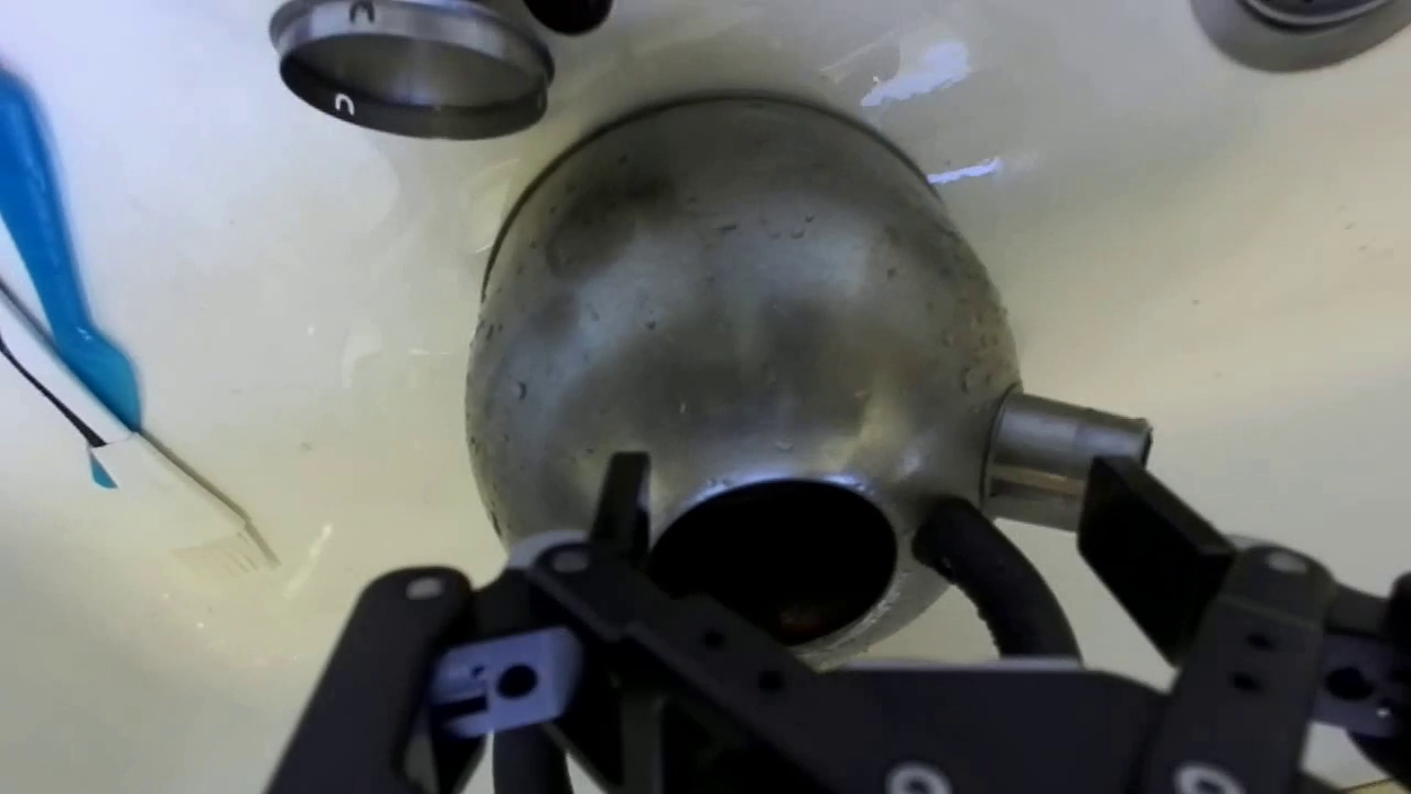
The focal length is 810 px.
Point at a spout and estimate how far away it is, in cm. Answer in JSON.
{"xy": [1058, 458], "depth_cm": 21.7}
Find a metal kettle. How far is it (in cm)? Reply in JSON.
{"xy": [738, 321], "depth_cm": 19.9}
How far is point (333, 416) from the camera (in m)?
0.34
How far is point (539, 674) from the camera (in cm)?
11.4
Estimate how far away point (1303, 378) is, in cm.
37.1
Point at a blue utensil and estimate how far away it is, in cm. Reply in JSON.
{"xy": [50, 244], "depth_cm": 27.8}
